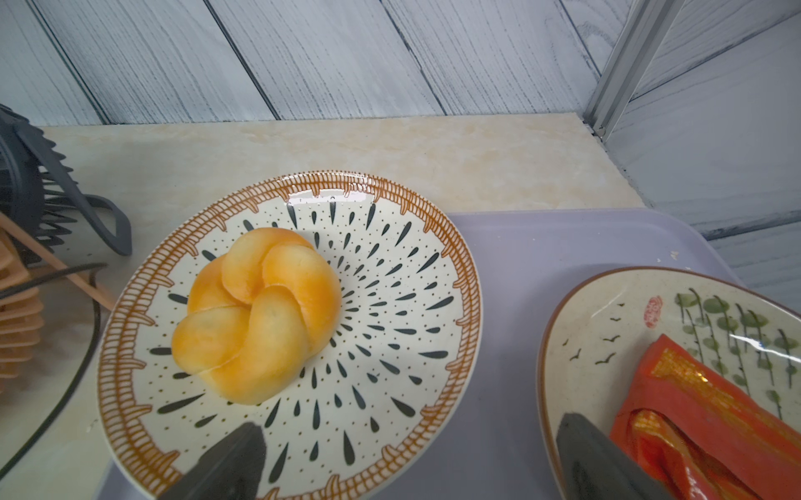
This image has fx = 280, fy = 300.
can u tell if the knotted bun is left or right of gripper
Left.
With 0.5 in more along my pointing direction, would I still be short of the red packet?
Yes.
Tell me the along-axis distance from the gripper's tips to the lavender tray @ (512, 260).
Approximately 5.3 in.
Is the fingertip distance to the dotted plate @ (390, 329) shorter than 7 in?
Yes.
Is the lavender tray further left than the gripper is?
No.
